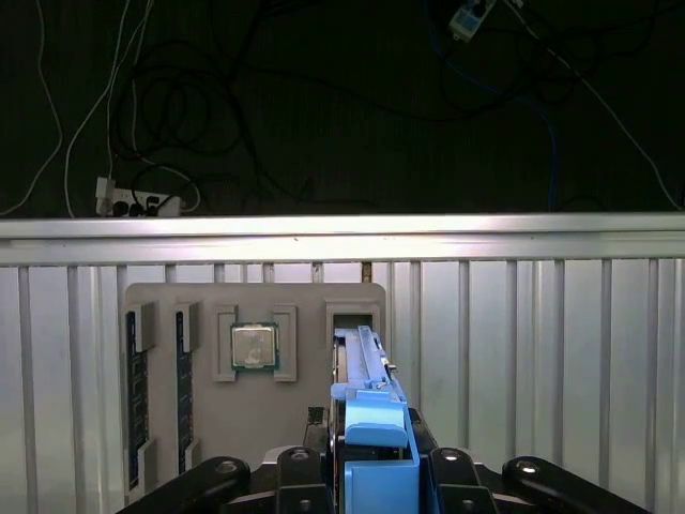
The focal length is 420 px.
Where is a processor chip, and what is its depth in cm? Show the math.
Pixel: (255, 347)
Edges: (231, 346), (277, 346)
Apparent size = 277 - 231 = 46 px
Real size ≈ 3.5 cm
Depth = focal length * real size / apparent size = 420 * 3.5 / 46 = 32.0 cm
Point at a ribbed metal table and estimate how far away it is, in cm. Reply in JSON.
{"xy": [535, 365], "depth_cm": 35.1}
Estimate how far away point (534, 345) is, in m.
0.351
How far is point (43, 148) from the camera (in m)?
1.176
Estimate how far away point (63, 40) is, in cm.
116.4
